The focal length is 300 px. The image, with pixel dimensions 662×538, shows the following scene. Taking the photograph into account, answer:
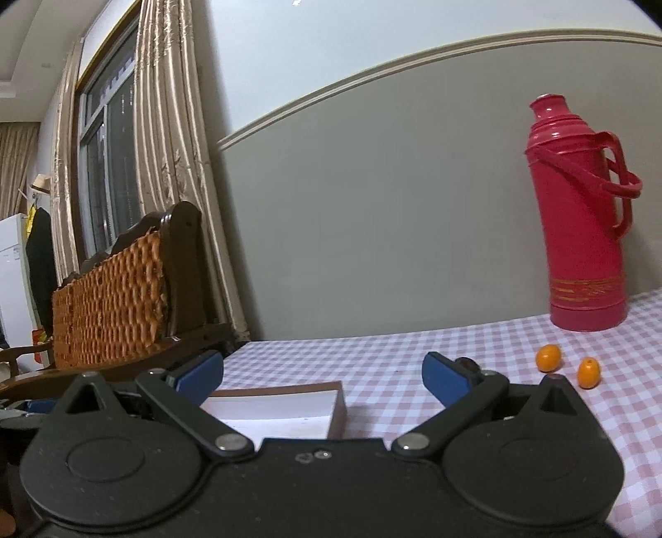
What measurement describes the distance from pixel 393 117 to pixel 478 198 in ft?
0.755

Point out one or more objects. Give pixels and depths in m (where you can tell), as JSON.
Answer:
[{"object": "dark fruit", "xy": [468, 364]}, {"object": "red thermos", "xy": [581, 215], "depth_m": 0.306}]

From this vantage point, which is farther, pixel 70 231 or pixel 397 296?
pixel 70 231

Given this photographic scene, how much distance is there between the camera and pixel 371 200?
59.8cm

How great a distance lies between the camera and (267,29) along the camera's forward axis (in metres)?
0.657

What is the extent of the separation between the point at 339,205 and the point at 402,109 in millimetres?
242

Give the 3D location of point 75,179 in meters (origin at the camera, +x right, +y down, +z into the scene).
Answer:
(-1.667, -0.672, 1.494)

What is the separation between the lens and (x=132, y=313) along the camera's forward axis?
2.375 feet

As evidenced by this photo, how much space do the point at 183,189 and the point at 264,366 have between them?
1.778 feet

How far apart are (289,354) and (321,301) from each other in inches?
5.91

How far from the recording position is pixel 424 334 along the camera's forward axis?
1.765ft

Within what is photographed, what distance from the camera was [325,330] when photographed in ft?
2.296

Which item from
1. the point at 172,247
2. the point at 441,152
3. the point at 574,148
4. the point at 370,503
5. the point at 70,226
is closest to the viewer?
the point at 370,503

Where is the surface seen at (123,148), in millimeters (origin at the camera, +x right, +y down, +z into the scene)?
(-1020, -665, 1228)

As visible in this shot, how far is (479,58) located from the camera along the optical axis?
0.434 metres

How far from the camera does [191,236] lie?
2.386 ft

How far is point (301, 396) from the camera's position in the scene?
335 mm

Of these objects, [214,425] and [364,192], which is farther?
[364,192]
